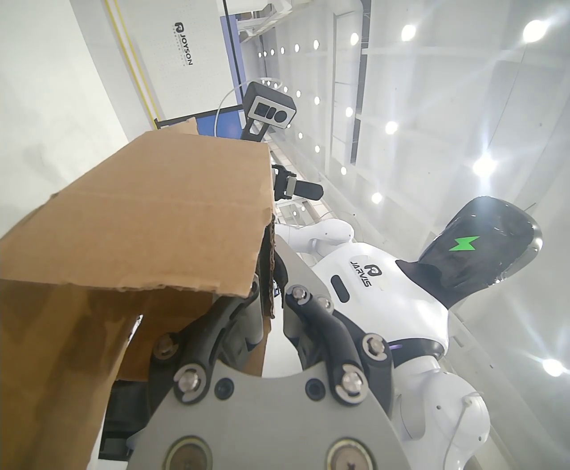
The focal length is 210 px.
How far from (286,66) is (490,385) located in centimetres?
943.7

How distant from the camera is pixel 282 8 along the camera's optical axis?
14.447 feet

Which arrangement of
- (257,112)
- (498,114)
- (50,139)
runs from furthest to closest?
(498,114), (50,139), (257,112)

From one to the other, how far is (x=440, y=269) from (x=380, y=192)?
519.9 cm

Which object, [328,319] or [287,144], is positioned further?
[287,144]

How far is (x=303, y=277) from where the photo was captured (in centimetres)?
10.0

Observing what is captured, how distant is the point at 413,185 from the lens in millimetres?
4348

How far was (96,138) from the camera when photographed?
17.37 inches

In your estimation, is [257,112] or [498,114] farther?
[498,114]

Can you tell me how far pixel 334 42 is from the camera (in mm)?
4798

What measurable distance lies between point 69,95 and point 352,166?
618.0cm

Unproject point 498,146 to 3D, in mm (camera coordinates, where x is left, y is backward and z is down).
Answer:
(-3468, -2989, -1426)

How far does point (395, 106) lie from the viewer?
13.598 ft

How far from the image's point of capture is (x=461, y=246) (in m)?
0.443

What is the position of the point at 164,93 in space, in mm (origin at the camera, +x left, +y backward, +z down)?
(1282, -2439, -1732)

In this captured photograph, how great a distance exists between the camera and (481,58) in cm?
271.2

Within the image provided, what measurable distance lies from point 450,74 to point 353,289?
4.707m
